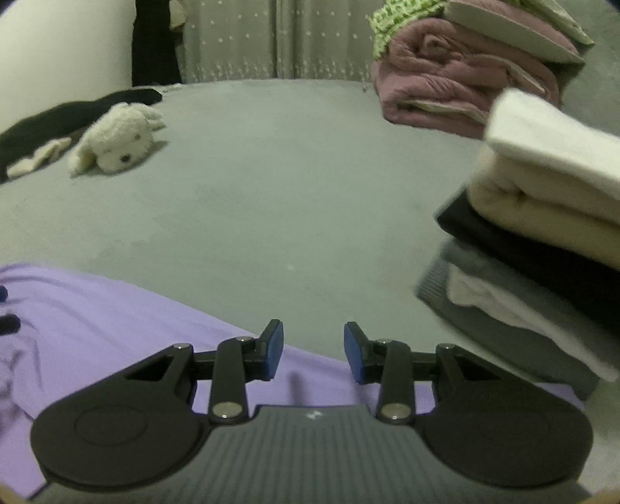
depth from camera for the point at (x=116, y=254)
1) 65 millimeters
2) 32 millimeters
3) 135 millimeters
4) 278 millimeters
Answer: 4
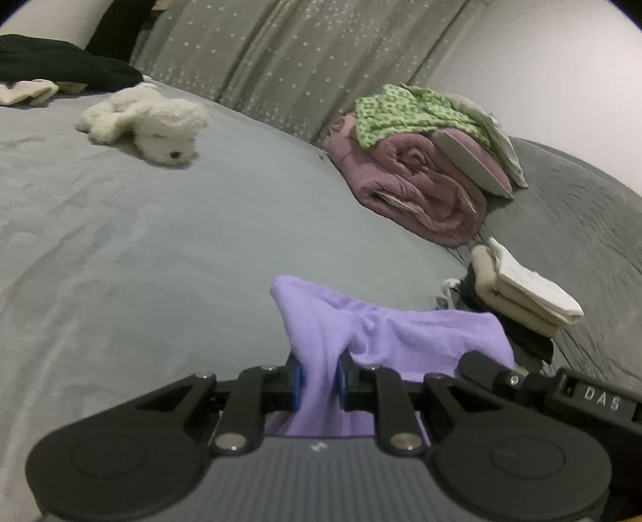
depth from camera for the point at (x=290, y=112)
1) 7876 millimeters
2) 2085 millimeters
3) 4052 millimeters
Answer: 2
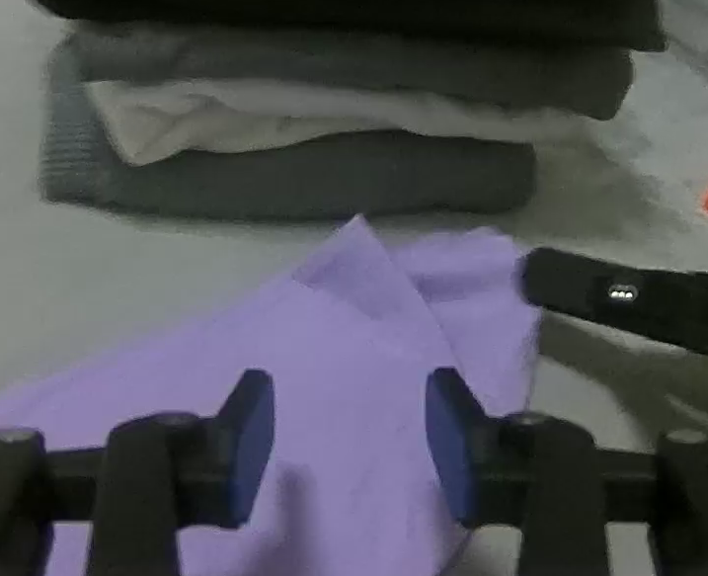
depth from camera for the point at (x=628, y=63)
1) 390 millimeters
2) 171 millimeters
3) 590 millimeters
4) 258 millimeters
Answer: 4
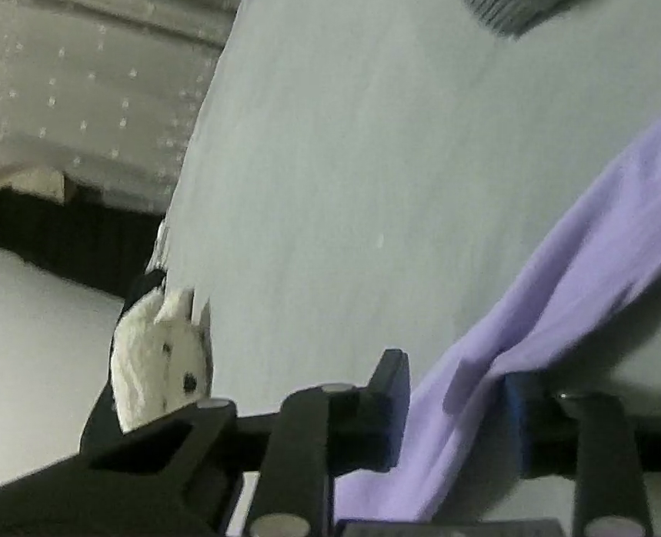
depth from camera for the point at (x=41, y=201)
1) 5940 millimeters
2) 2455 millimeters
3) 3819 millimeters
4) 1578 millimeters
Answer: 2
